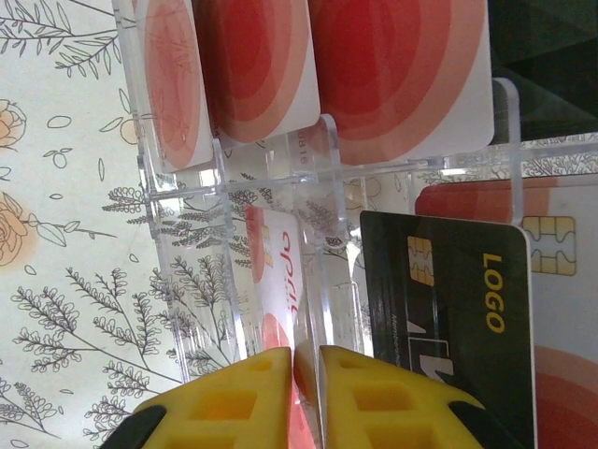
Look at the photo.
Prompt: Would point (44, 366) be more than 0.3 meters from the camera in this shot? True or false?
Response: false

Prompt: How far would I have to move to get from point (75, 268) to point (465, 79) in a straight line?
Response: 0.146 meters

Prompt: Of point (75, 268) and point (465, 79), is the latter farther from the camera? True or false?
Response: false

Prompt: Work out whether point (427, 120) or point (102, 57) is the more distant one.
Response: point (102, 57)

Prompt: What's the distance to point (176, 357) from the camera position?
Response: 0.151 meters

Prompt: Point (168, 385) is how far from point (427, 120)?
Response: 0.144 meters

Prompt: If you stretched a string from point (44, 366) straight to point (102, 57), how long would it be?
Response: 0.121 meters

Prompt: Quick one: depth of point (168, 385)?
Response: 0.152 meters

